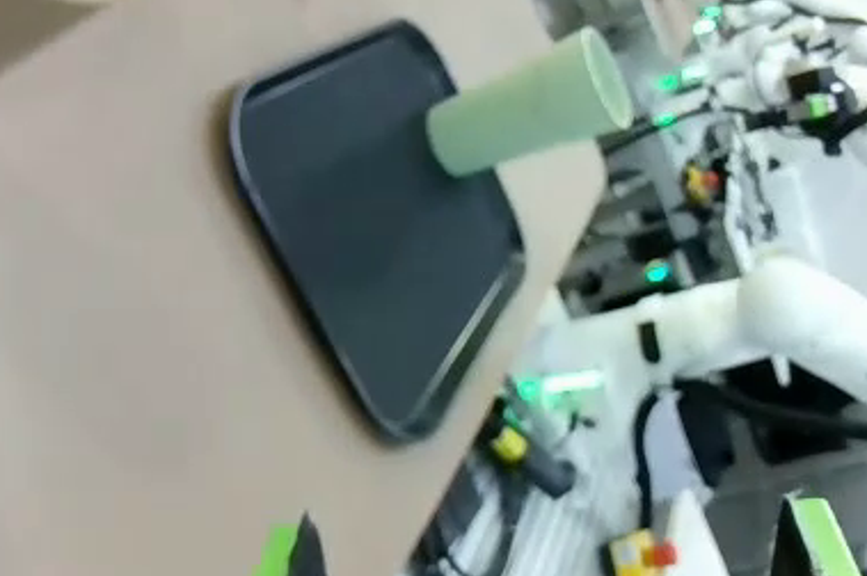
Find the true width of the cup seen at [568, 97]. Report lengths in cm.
Approx. 6.7 cm
